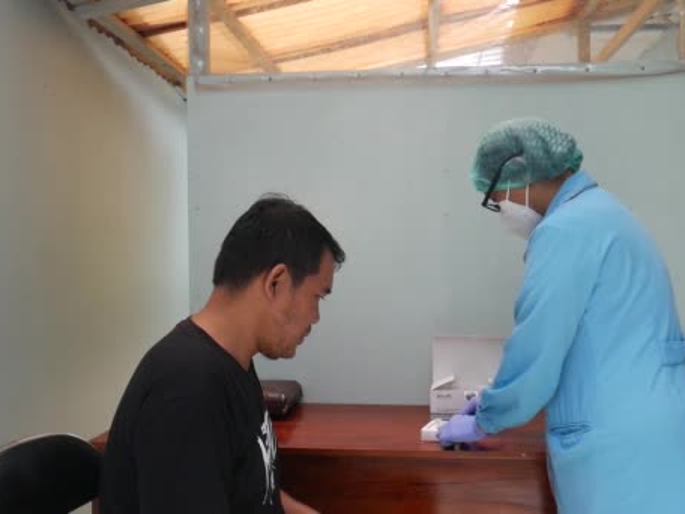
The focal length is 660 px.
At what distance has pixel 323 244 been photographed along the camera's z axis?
98cm

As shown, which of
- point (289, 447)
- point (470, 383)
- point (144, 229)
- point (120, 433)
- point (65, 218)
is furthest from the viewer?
point (144, 229)

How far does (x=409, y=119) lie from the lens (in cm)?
204

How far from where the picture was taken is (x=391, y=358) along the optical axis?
6.73 ft

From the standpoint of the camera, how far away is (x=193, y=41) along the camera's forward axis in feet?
6.94

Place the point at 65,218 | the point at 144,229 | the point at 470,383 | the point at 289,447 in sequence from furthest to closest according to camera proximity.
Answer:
1. the point at 144,229
2. the point at 65,218
3. the point at 470,383
4. the point at 289,447

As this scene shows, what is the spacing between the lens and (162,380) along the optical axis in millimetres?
809

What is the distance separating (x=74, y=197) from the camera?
8.07ft

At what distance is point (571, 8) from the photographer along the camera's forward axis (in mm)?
2009

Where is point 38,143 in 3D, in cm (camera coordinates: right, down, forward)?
(-99, -37, 220)

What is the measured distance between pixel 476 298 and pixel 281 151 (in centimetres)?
76

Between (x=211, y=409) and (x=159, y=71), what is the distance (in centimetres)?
271

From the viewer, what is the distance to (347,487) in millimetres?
1559

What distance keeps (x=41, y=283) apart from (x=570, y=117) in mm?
1780

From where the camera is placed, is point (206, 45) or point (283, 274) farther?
point (206, 45)

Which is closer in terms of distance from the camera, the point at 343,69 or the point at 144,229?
the point at 343,69

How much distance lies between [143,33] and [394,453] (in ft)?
6.88

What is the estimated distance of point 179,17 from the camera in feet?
8.77

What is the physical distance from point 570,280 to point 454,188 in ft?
2.75

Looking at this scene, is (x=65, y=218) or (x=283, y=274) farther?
(x=65, y=218)

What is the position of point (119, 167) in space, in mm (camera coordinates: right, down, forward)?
(-957, -384, 2877)

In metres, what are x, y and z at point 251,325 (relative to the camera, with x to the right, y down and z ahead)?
(-0.13, 0.10, 0.95)

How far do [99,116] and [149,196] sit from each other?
0.60 metres
